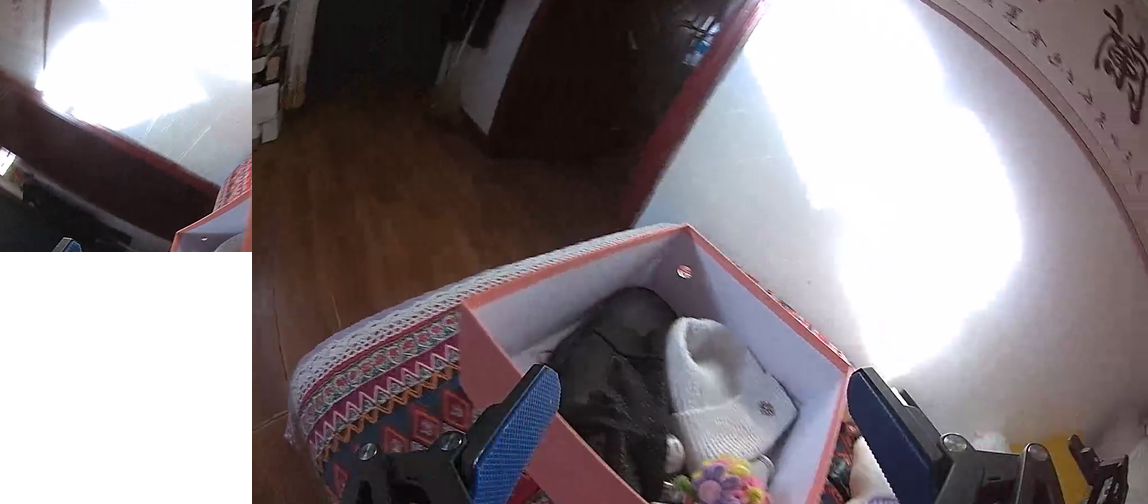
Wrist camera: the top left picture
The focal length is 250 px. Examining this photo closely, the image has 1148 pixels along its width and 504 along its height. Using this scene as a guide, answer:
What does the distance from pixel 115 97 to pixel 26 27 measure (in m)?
0.450

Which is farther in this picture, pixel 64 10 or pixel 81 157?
pixel 81 157

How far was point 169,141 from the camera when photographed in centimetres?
94.5

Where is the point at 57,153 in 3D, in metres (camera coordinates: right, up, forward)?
(-0.394, -0.145, 1.373)

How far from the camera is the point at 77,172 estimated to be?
4.709 ft

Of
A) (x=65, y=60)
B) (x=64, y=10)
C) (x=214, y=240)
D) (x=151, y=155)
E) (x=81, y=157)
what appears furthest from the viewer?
(x=81, y=157)

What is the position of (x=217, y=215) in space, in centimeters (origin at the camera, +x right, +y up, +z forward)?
(17.1, -16.8, 42.0)

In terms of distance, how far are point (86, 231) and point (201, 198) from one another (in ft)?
4.342

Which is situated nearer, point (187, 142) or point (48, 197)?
point (187, 142)

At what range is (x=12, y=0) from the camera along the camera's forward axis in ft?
2.554

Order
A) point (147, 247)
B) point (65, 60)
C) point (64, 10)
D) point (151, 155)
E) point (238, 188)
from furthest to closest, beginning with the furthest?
point (147, 247), point (151, 155), point (65, 60), point (64, 10), point (238, 188)

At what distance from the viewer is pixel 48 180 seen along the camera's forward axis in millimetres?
1753

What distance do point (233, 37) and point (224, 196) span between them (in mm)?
475

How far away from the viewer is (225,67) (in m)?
0.634

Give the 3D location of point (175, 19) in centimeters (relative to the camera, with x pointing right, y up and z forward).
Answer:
(11.7, 28.6, 60.9)

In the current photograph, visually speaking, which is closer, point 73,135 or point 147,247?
point 73,135

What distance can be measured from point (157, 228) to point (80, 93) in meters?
1.081

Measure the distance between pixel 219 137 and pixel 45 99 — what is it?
0.771 meters

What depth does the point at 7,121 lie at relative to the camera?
138.1 cm

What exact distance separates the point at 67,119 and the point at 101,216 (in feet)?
3.381

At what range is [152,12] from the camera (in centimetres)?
62.4

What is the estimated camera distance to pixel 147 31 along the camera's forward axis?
67.1 centimetres

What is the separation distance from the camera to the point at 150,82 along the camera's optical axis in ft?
2.606
